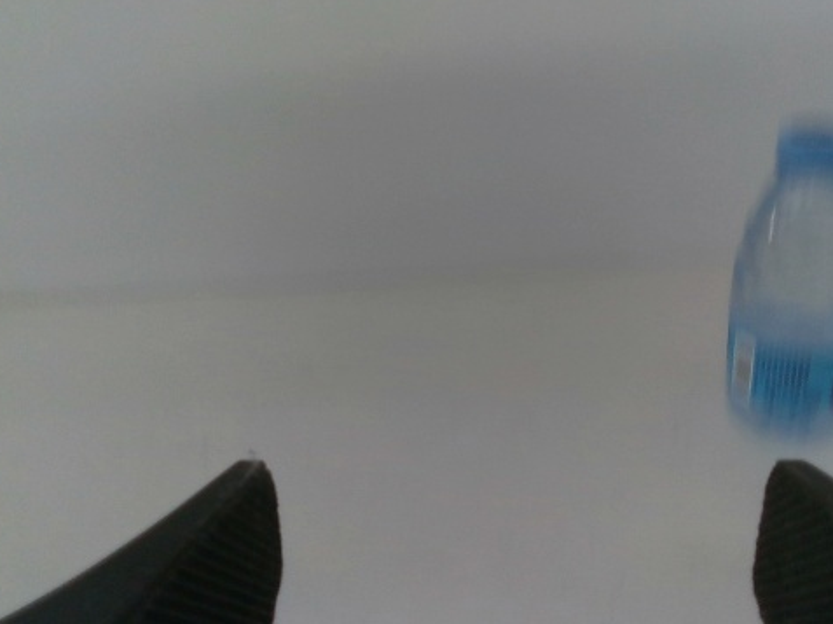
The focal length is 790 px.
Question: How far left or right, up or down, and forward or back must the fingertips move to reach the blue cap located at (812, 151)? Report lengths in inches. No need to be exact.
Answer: Measured from the fingertips in the gripper frame, the blue cap located at (812, 151) lies 5 inches to the right, 1 inch up and 10 inches forward.

